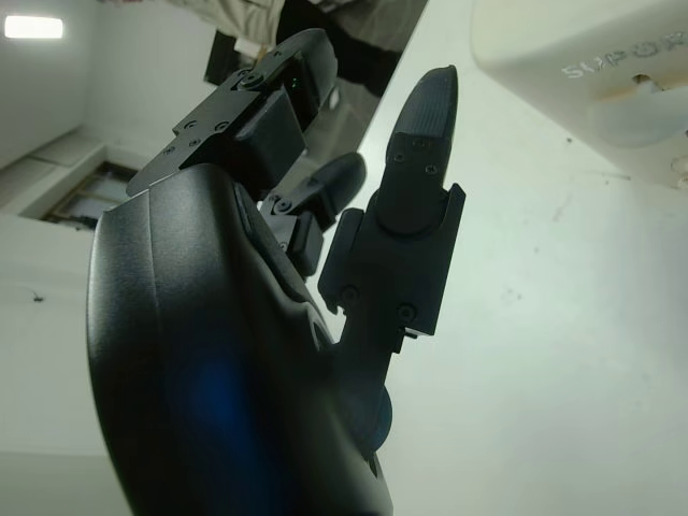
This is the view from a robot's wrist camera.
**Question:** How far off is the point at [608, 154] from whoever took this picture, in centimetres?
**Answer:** approx. 16.8 centimeters

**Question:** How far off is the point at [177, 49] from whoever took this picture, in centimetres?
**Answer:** approx. 315.3 centimeters

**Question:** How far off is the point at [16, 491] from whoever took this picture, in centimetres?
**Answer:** approx. 121.2 centimeters

